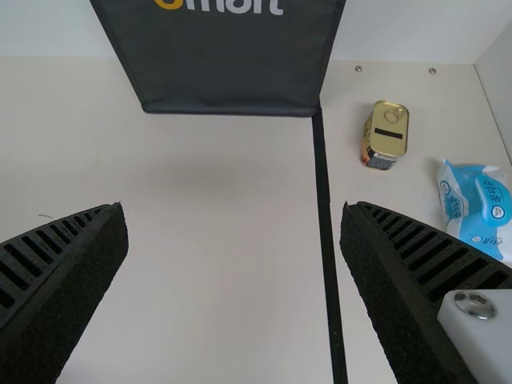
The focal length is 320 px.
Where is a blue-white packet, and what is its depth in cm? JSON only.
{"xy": [474, 192], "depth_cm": 42.2}
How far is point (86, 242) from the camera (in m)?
0.088
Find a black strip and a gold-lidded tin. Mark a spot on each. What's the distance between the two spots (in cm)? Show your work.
Black strip: pixel (338, 362), depth ~ 38.5 cm
Gold-lidded tin: pixel (386, 127), depth ~ 47.5 cm
Difference in the image plane ~ 32.2 cm
Depth difference = 47.5 - 38.5 = 9.0 cm
Total distance = sqrt(difference in the image plane**2 + depth difference**2) = sqrt(32.2**2 + 9.0**2) = 33.4 cm
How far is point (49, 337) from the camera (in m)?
0.069
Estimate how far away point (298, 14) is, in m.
0.373
